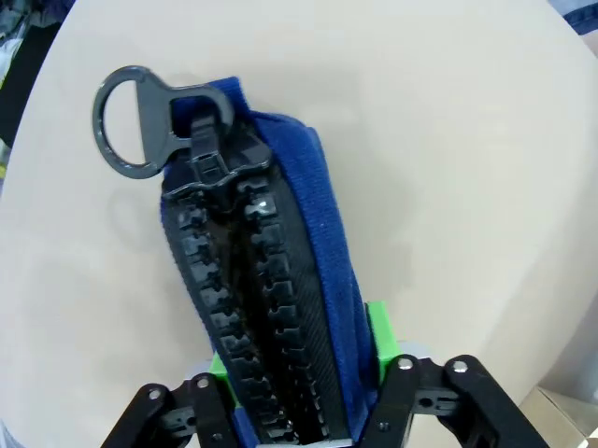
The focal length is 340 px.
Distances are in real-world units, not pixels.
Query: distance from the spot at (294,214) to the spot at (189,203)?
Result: 30 millimetres
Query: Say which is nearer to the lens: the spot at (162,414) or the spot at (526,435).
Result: the spot at (526,435)
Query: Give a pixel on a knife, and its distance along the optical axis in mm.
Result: No knife in view, so I can't say.
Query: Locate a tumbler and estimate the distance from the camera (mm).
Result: I can't answer that: there isn't a tumbler in the photo.
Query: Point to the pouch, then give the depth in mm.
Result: (317,242), 95 millimetres
